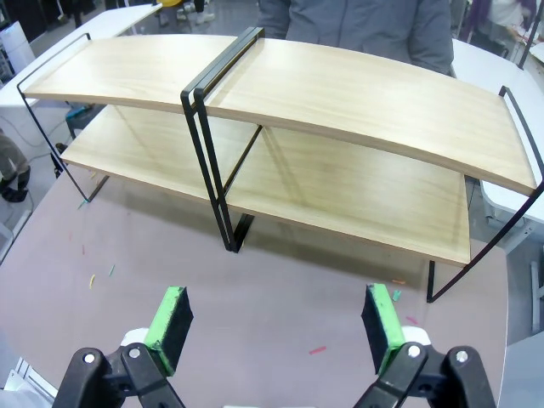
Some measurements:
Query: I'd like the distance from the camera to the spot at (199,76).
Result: 33.6cm
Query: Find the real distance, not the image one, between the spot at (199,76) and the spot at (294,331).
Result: 42.8cm
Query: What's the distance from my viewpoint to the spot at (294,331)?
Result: 51.1cm
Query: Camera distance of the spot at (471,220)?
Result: 179.9cm
